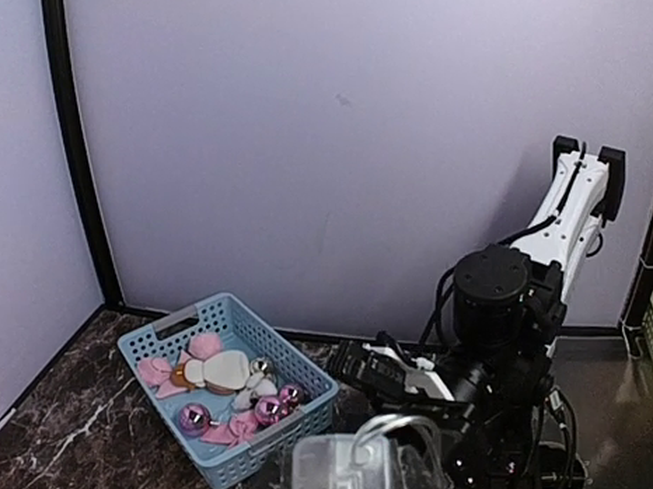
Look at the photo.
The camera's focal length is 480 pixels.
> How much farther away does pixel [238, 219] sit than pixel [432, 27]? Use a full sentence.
Pixel [238, 219] is farther from the camera than pixel [432, 27] by 21.7 centimeters.
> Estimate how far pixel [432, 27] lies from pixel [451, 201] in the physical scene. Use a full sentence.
Measured in 3D, the distance from pixel [451, 201] to pixel [432, 27] is 26.3 centimeters.
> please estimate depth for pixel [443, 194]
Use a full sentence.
By my estimate, pixel [443, 194] is 71.6 centimeters from the camera.
